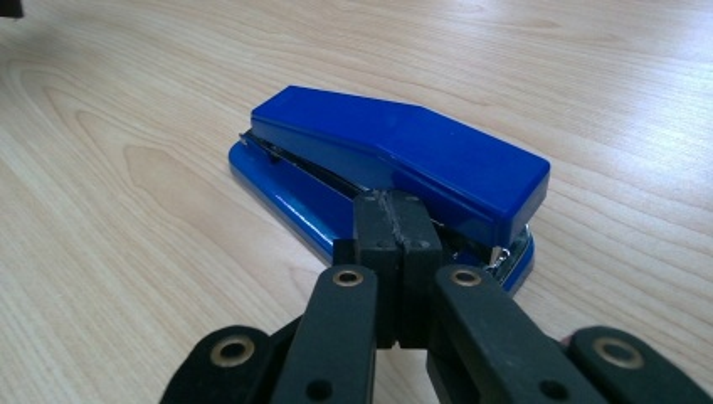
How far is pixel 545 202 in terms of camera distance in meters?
0.148

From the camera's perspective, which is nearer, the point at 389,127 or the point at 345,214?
the point at 389,127

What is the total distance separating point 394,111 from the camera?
0.373ft

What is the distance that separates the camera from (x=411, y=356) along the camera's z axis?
11.6cm

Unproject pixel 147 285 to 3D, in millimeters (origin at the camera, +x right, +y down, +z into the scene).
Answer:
(-83, 33, 145)

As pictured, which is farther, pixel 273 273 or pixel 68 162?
pixel 68 162

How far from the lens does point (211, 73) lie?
0.238 metres

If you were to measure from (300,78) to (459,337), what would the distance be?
196 millimetres

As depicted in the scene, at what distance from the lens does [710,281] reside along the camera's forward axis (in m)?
0.122

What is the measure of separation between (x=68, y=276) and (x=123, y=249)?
0.90 inches

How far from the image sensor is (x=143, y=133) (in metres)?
0.206

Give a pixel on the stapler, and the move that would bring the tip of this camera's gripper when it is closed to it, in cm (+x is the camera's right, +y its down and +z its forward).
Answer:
[396,147], offset (0.2, -2.3, -1.4)

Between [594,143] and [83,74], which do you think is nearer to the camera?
[594,143]

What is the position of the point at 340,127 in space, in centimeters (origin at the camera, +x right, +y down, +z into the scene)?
(-0.5, -2.4, 11.6)

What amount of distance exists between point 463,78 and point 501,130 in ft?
0.152

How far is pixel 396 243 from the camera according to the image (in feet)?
0.267

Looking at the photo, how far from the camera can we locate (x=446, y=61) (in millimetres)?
216

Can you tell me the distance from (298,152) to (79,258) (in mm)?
107
